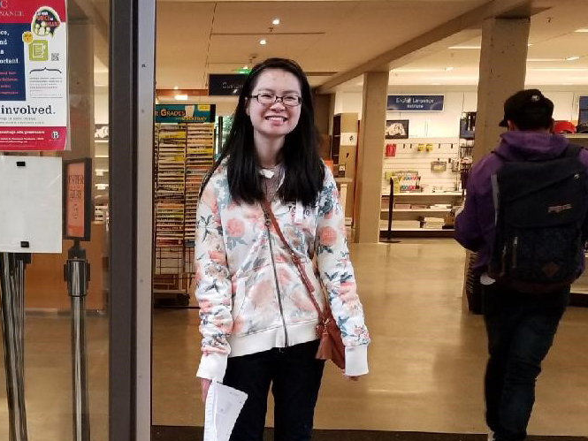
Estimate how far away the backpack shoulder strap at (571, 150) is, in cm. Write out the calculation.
Edge pixels: (559, 156), (582, 148)
Actual size ≈ 9.7 cm
Size in pixels = √((582 − 559)² + (156 − 148)²) = 24 px
Focal length ≈ 680 px
Depth = focal length × actual size ÷ size in pixels = 680 × 9.7 ÷ 24 = 274.8 cm
